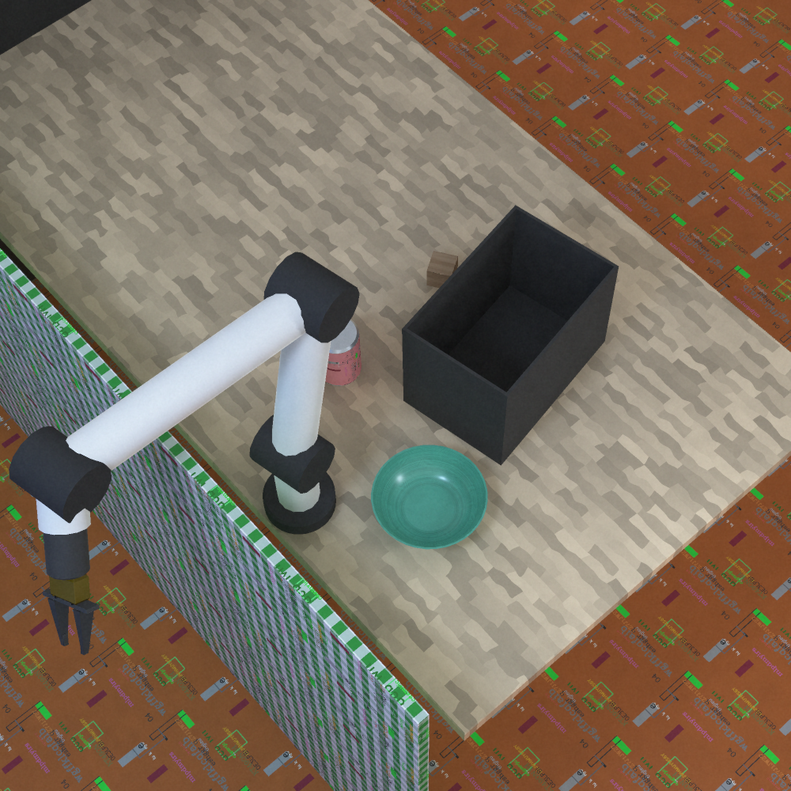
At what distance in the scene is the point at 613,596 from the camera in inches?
93.67

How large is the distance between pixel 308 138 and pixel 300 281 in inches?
34.58

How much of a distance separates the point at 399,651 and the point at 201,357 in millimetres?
608

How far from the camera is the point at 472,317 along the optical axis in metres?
2.604

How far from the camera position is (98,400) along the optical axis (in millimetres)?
2409

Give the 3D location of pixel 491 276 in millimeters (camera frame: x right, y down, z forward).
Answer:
(160, -199, 2569)

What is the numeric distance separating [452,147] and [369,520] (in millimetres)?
773

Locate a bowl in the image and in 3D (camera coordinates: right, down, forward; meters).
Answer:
(429, 497), at (0.054, 0.163, 2.467)

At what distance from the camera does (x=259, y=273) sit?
269.9 cm

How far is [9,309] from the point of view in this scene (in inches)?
100.20

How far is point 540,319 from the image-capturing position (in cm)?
263.7

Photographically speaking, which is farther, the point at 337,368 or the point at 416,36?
the point at 416,36

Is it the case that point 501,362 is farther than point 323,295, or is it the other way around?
point 501,362

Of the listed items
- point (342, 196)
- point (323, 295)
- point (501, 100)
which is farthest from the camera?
point (501, 100)

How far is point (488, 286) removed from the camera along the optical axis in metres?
2.584

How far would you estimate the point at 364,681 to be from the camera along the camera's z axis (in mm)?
2105

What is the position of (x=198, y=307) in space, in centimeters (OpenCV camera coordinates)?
(-34.0, -15.3, 266.5)

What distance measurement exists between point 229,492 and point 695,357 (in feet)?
3.584
